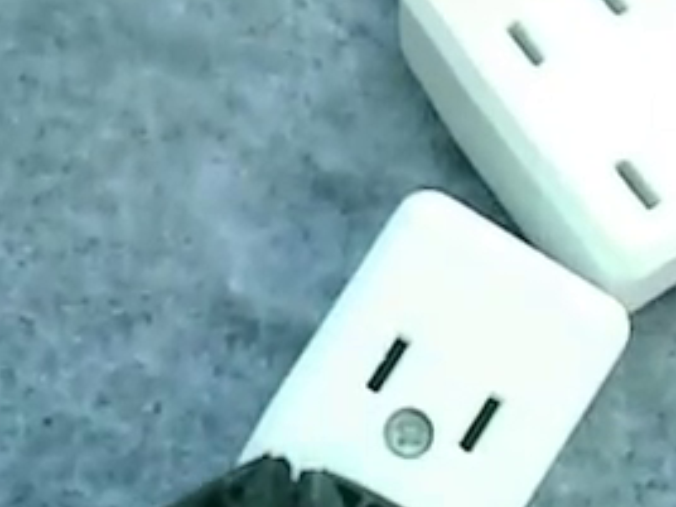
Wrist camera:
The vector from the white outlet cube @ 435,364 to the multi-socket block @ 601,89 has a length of 38mm.
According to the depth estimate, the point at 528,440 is 113mm from the camera.
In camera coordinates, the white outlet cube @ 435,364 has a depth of 114mm.
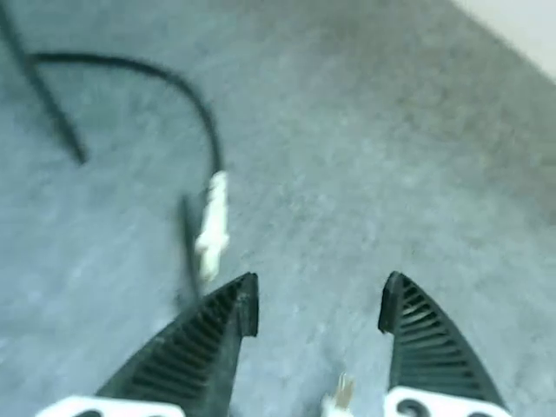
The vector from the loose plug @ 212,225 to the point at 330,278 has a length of 77mm.
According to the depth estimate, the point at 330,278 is 233mm from the camera.
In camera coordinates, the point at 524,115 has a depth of 293mm.
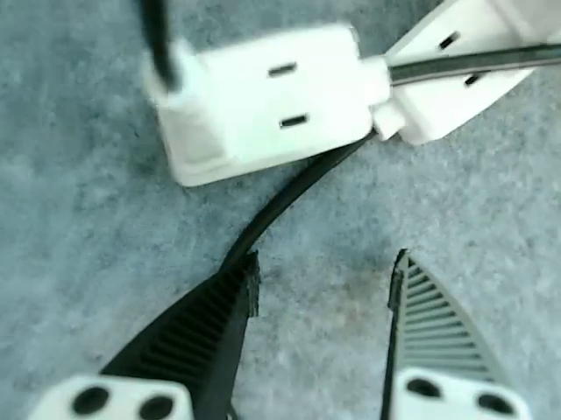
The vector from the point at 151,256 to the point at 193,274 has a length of 13mm.
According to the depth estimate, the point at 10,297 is 108mm from the camera.
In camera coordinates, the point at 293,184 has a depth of 118mm.
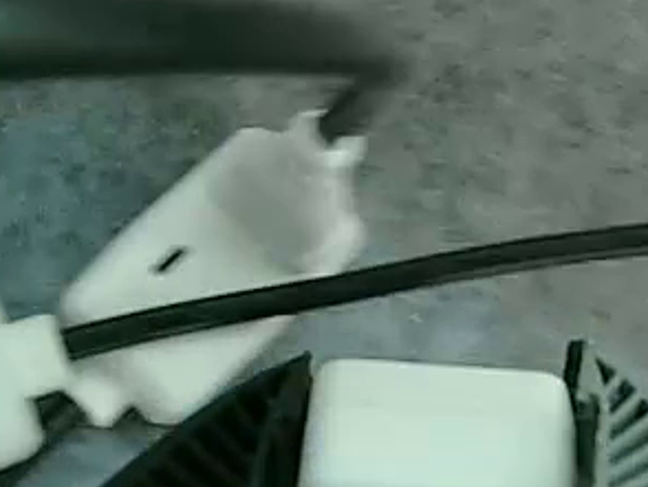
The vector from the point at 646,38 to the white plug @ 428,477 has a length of 196mm.
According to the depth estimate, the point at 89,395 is 172mm from the camera.
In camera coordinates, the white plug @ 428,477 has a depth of 107mm.
